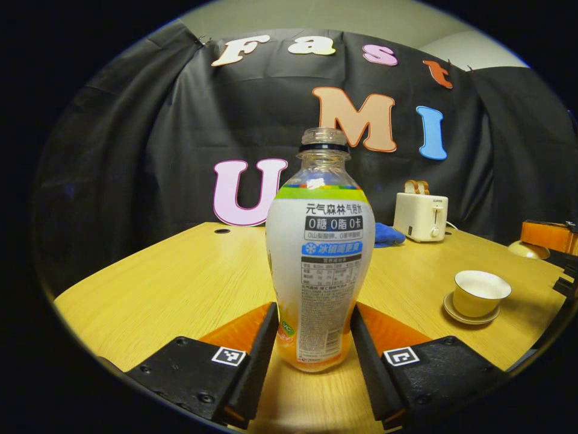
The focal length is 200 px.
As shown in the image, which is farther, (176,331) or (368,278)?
(368,278)

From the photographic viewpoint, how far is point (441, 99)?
59.1cm

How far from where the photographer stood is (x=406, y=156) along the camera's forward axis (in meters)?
0.69

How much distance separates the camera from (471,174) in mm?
672

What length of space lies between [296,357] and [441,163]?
103.8 cm

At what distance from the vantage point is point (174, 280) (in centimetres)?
26.8

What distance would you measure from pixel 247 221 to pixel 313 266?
0.65 meters

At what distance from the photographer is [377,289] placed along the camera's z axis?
0.25m

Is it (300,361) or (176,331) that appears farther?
(176,331)

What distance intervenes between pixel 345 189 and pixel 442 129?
1037 mm

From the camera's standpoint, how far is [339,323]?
10.2cm

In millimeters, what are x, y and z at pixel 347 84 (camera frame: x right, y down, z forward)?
(225, -659, 621)

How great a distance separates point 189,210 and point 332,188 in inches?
31.27

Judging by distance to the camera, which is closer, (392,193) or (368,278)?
(368,278)

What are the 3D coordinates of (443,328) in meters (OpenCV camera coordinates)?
(0.160, 0.138, 0.120)

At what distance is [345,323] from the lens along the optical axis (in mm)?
106

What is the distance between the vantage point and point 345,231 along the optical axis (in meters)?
0.09

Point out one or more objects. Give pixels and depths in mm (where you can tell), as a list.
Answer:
- open teacup [480,292]
- cloth [388,235]: 459 mm
- uncapped water bottle [320,265]
- toaster [420,217]: 457 mm
- lid [527,250]
- wooden table [182,283]: 262 mm
